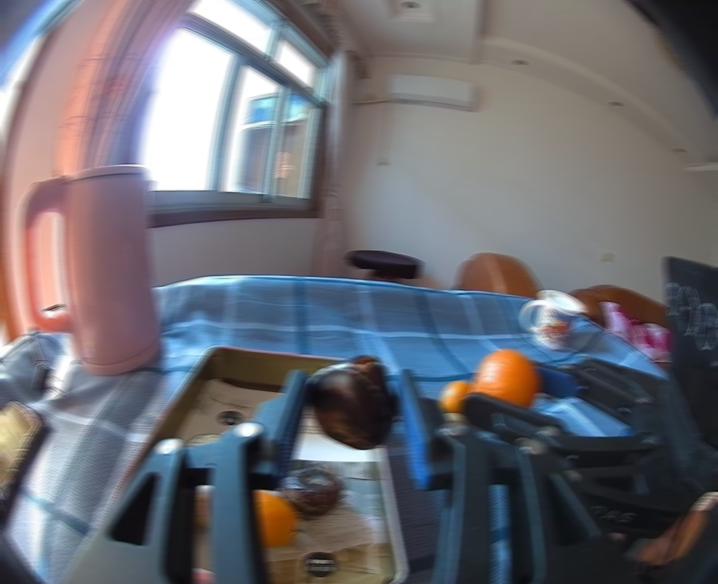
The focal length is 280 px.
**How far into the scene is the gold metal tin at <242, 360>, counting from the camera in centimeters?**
Its depth is about 24.6 cm.

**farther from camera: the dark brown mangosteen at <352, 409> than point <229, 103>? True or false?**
False

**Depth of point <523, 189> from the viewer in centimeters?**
199.3 cm from the camera.

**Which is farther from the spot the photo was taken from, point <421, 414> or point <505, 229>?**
Point <505, 229> lies farther out.

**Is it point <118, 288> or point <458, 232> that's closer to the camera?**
Point <118, 288> is in front.

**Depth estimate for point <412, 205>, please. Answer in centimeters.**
About 237.4 cm.

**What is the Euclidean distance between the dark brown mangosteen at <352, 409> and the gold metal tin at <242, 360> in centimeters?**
Roughly 17.6 cm in a straight line.

